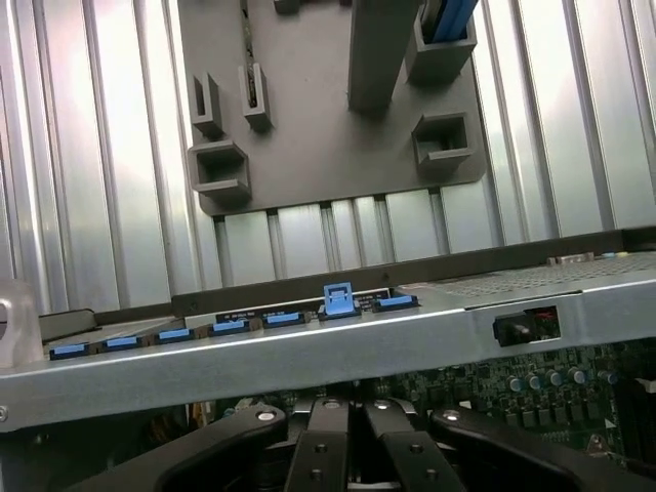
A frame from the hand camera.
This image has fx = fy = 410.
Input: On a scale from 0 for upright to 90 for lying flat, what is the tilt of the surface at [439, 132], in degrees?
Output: 8°
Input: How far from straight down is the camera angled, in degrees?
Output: 5°
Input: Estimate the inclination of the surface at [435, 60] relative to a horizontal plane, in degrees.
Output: 87°
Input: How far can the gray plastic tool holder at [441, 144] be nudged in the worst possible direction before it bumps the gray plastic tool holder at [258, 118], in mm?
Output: 100 mm
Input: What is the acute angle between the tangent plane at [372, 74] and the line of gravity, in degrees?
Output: 4°
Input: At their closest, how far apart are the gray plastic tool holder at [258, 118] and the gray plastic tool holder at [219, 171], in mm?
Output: 21 mm
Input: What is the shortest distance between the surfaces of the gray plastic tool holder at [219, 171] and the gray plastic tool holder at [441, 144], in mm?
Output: 114 mm
